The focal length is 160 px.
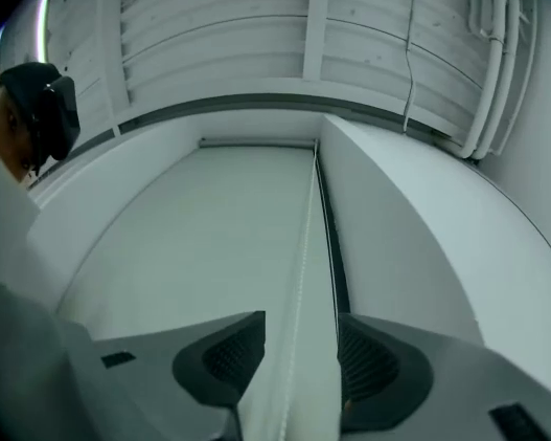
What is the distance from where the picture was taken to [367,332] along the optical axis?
5.5 centimetres

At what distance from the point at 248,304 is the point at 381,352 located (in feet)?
0.880

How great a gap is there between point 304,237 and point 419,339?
0.345 meters

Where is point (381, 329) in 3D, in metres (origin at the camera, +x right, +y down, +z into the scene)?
(0.047, 0.050, 0.053)

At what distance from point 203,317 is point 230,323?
0.249 m

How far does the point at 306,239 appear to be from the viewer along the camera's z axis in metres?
0.377

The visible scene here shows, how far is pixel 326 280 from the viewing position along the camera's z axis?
0.979 ft

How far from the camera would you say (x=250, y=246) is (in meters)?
0.367

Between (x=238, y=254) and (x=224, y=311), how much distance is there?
0.129 meters

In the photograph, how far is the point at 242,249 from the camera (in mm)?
361

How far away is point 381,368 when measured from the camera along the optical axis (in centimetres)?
4.0

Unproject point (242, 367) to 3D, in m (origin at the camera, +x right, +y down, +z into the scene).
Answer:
(-0.021, 0.078, 0.066)

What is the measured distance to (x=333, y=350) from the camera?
0.660ft

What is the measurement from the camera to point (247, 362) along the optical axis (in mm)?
71

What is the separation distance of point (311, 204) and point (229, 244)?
0.259m

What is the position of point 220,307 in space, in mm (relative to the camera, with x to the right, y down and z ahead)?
(-108, 160, 269)

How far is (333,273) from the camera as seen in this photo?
308 mm

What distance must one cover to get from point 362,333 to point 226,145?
3.218ft
